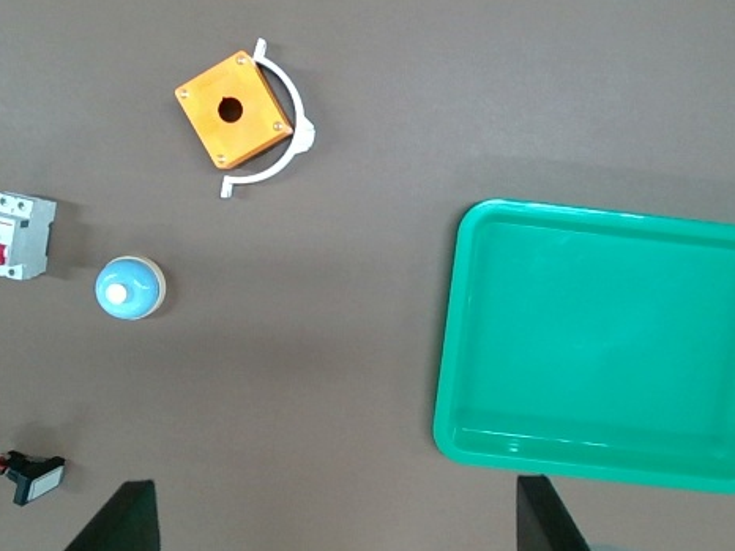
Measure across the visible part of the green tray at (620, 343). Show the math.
True size ≈ 26.0 cm
Opposite edges: (606, 478), (635, 215)
Size in pixels = √((635 - 606)² + (478 - 215)²) = 265 px
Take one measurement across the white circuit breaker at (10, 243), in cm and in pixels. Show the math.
True size ≈ 7.8 cm
Opposite edges: (4, 277), (19, 195)
Size in pixels = √((19 - 4)² + (277 - 195)²) = 83 px
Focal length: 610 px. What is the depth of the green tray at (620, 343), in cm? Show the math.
Depth = focal length × true size / size in pixels = 610 × 26.0 / 265 = 59.8 cm
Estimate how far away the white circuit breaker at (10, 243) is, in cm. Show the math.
Depth = focal length × true size / size in pixels = 610 × 7.8 / 83 = 57.3 cm
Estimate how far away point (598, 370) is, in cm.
61.1
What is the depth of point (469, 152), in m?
0.587
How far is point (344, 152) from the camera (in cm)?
59.1
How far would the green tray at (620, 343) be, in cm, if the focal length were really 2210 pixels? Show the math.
Depth = focal length × true size / size in pixels = 2210 × 26.0 / 265 = 216.8 cm
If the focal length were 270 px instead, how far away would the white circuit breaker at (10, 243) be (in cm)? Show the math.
Depth = focal length × true size / size in pixels = 270 × 7.8 / 83 = 25.4 cm
